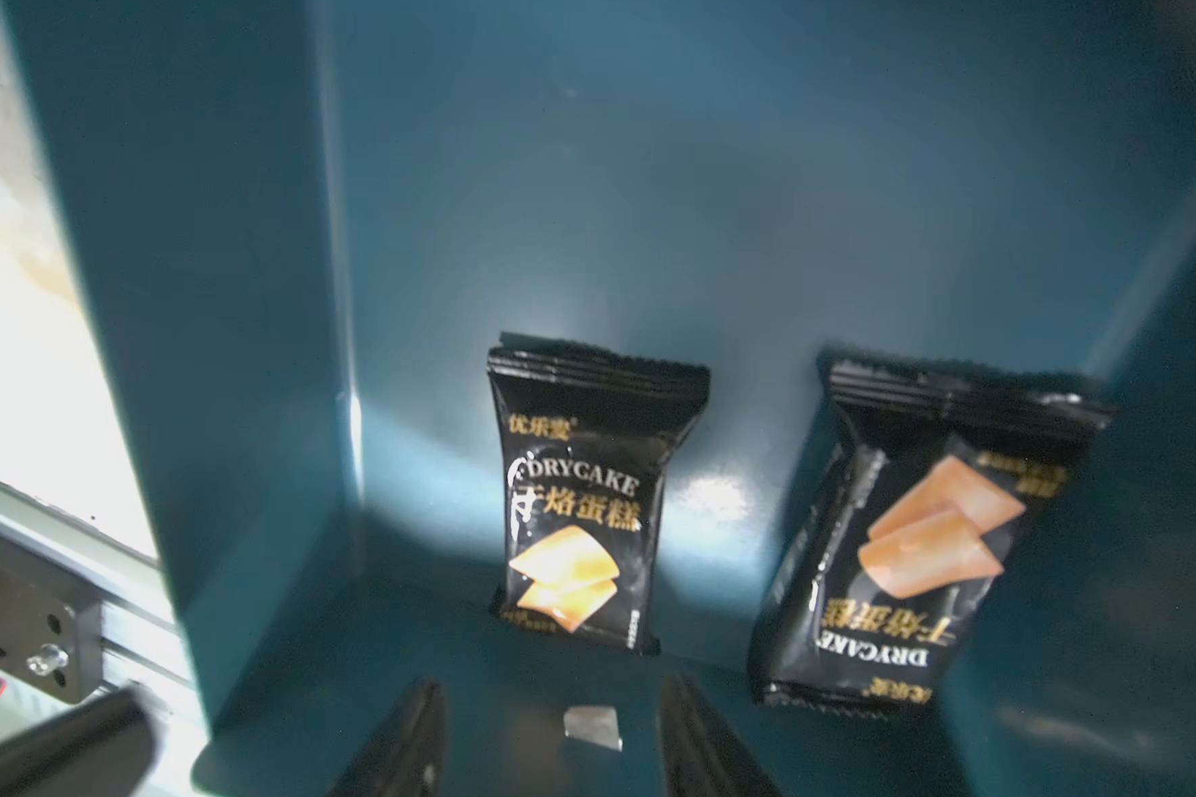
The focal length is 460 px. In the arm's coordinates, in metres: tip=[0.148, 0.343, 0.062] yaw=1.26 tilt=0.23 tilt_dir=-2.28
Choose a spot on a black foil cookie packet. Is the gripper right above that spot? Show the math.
Black foil cookie packet: at (584, 498)
Going straight down, the gripper lands at: (600, 565)
Offset right in the picture ≈ -0.005 m
Offset up in the picture ≈ 0.018 m
Picture right, in the arm's axes = (cos(yaw), sin(yaw)) = (cos(1.26), sin(1.26)) = (0.306, 0.952)
Picture up, in the arm's axes = (-sin(yaw), cos(yaw)) = (-0.952, 0.306)
Move = offset right · picture right + offset up · picture up = -0.005 · (0.306, 0.952) + 0.018 · (-0.952, 0.306) = (-0.019, 0.001) m
Target = tip + move = (0.148, 0.343) + (-0.019, 0.001) = (0.129, 0.344) m
Length of the move = √((-0.019)² + 0.001²) = 0.019 m
Lined up (within 0.02 m)? 0.019 < 0.02, so yes
